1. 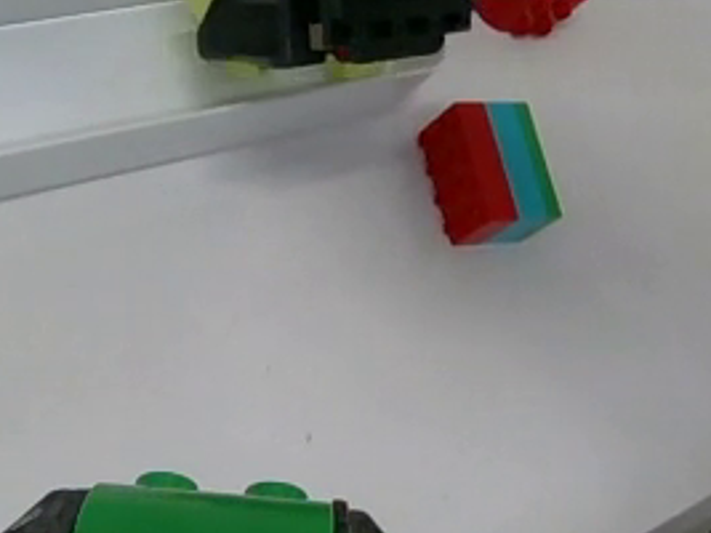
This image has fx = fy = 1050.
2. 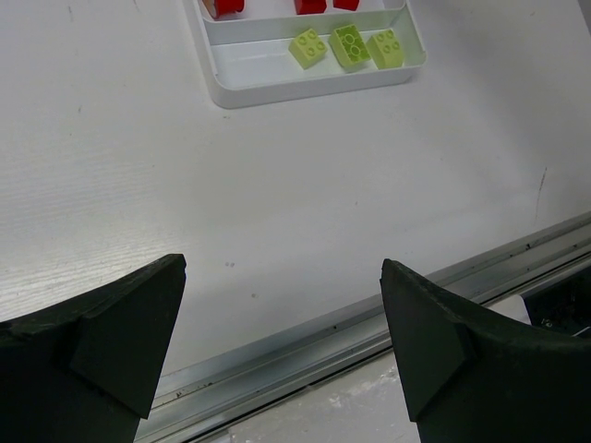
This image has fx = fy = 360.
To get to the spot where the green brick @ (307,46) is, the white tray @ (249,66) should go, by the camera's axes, 65 mm right, 26 mm up and 6 mm forward.
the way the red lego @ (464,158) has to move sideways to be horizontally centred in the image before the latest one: left.
